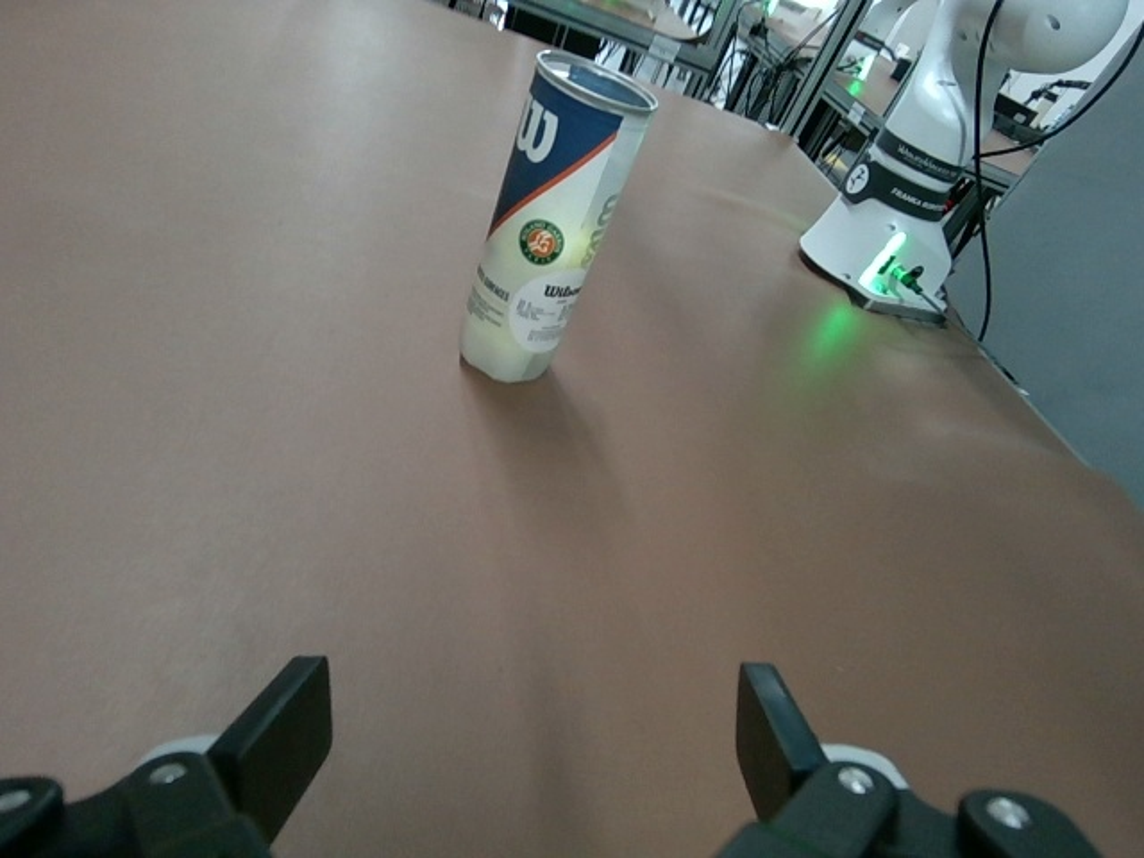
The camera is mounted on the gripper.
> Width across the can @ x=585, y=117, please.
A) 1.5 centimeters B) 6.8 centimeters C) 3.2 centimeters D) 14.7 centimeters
B
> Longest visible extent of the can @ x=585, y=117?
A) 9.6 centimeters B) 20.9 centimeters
B
